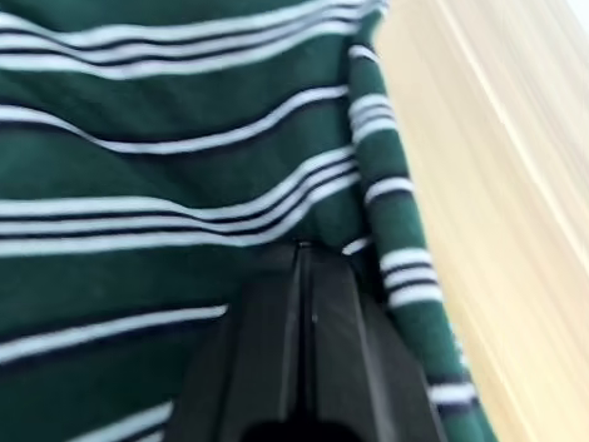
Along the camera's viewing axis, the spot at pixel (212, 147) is 9.8 centimeters out.
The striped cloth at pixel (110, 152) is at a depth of 9.1 centimeters.
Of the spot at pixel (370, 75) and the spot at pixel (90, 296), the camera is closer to the spot at pixel (90, 296).
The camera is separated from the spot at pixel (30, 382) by 8.2 centimeters.
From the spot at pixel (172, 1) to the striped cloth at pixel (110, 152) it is 4.6 centimeters.
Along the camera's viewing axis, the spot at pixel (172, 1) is 10.2 centimeters out.
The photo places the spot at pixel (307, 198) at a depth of 9.9 centimeters.
